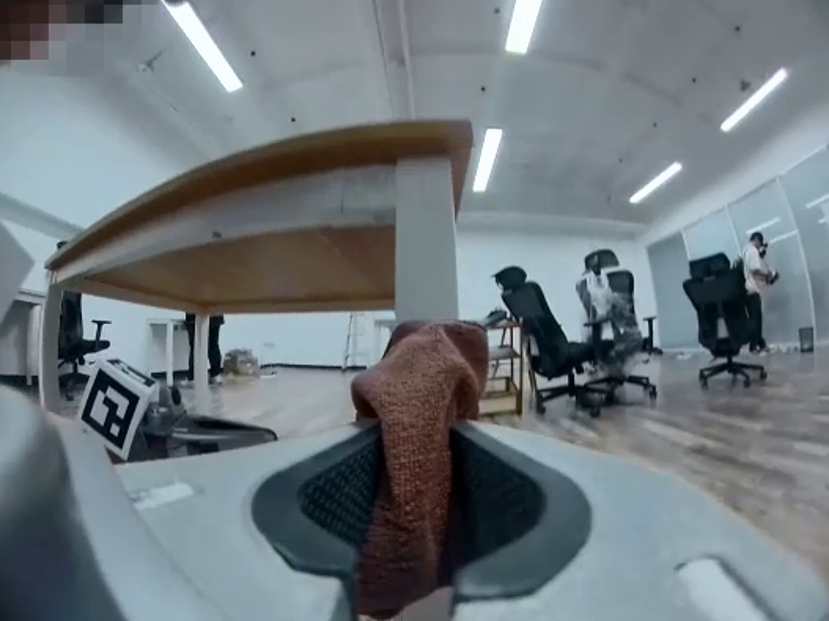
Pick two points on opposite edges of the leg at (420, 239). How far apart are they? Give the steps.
Physical span ≈ 5.0 cm
Edges: (395, 239), (455, 239)
Span in pixels = 455 - 395 = 60 px
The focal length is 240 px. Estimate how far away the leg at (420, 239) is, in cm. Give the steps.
Depth = focal length × physical span / span in pixels = 240 × 5.0 / 60 = 20.0 cm
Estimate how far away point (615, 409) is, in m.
1.30
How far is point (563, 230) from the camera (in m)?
4.45
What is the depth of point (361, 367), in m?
4.01
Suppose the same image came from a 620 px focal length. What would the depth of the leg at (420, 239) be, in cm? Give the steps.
Depth = focal length × physical span / span in pixels = 620 × 5.0 / 60 = 51.7 cm
